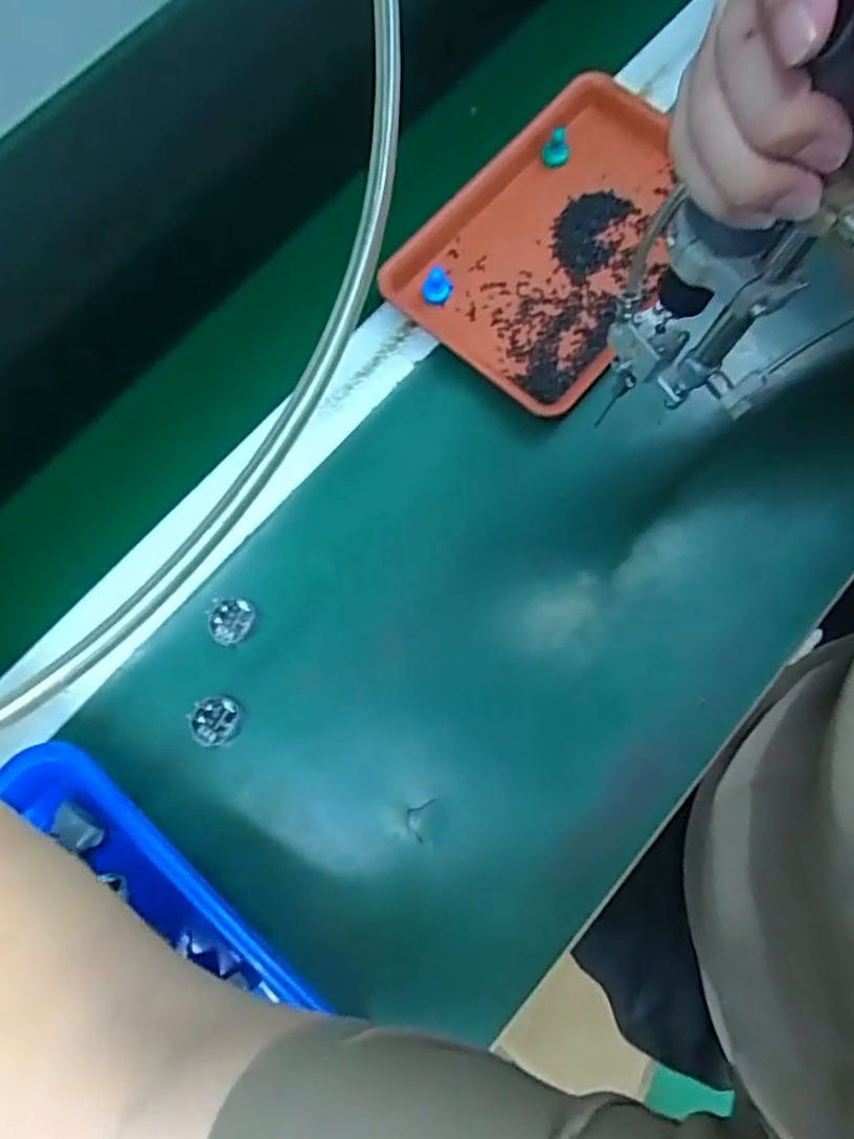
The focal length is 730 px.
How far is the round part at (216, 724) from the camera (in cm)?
41.4
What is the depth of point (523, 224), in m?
0.482
